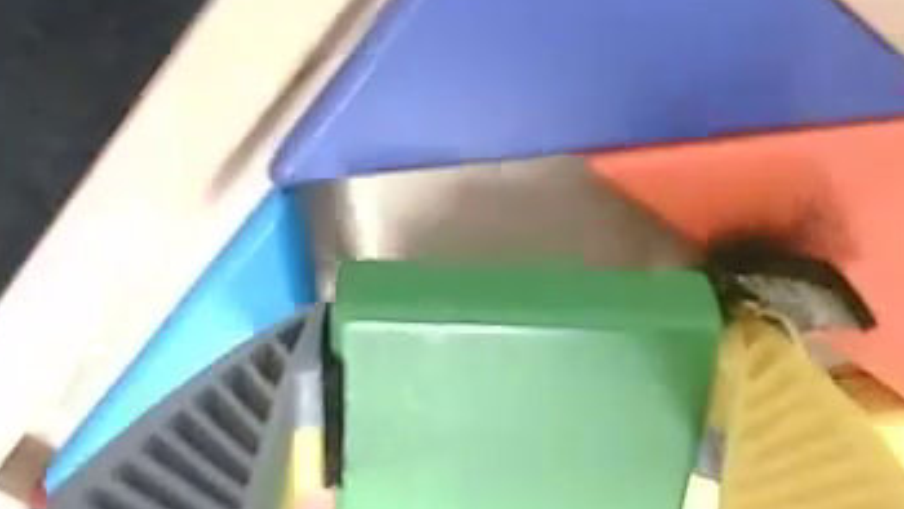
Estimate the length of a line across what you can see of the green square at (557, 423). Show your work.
Physical size ≈ 3.4 cm
Endpoints: (343, 415), (702, 429)
Apparent size = √((702 − 343)² + (429 − 415)²) = 359 px
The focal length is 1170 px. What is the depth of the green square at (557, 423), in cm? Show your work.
Depth = focal length × physical size ÷ apparent size = 1170 × 3.4 ÷ 359 = 11.1 cm
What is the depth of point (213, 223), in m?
0.121
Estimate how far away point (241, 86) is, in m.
0.110
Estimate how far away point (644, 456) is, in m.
0.113
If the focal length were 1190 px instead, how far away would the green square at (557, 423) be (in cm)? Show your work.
Depth = focal length × physical size ÷ apparent size = 1190 × 3.4 ÷ 359 = 11.3 cm
